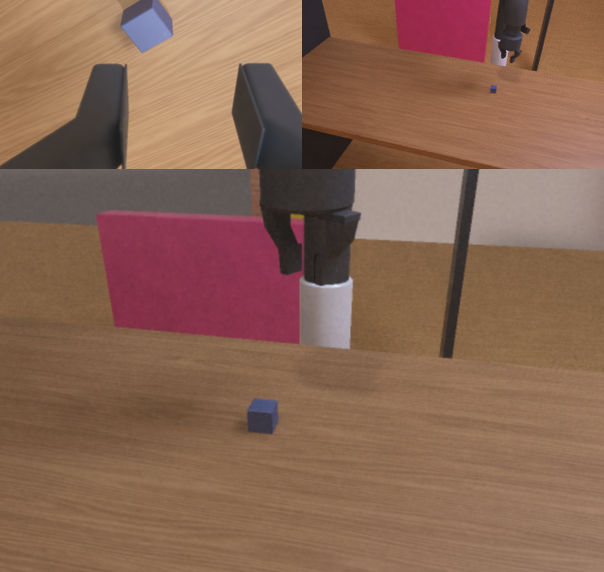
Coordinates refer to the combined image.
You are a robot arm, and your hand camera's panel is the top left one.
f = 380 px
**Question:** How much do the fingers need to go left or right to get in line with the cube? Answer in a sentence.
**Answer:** I'd say 1 centimeter left.

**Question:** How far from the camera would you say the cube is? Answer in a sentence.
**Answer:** The cube sits about 23 centimeters away.

